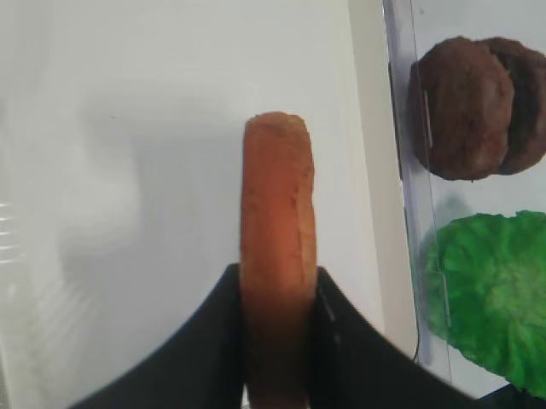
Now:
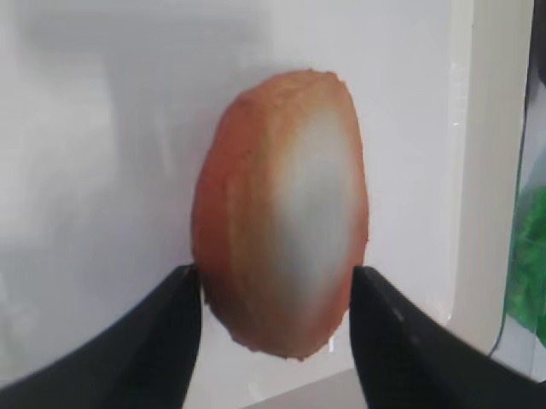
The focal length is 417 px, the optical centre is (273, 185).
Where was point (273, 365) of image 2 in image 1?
hidden
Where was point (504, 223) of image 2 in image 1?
[404, 257]
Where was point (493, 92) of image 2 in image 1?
[378, 167]
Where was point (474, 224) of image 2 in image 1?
[385, 260]
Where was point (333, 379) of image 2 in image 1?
hidden
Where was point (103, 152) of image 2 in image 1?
[120, 226]
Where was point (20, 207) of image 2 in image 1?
[69, 263]
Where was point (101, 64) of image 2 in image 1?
[119, 173]
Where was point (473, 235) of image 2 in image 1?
[385, 268]
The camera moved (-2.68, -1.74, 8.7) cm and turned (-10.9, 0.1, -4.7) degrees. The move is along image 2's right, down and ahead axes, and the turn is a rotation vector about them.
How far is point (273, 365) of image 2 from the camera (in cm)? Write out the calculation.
Same point in image 1: hidden, so can't triangulate
Estimated depth ≈ 19.4 cm
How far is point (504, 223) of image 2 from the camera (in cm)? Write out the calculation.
Same point in image 1: (404, 257)
Lens distortion: small
Without the rotation = (404, 257) rotated by (10.9, -0.1, 4.7) degrees = (398, 187)
Shift in x = 398 - 504 = -106 px
Pixels from centre = 398 - 273 = 125 px
Depth = (focal length * move right - pixels from centre * move ahead) / shift = (417 * (-2.68) - 125 * 8.7) / (-106) = (-1117.56 - 1087.5) / (-106) = -2205.06 / (-106) = 20.8 cm
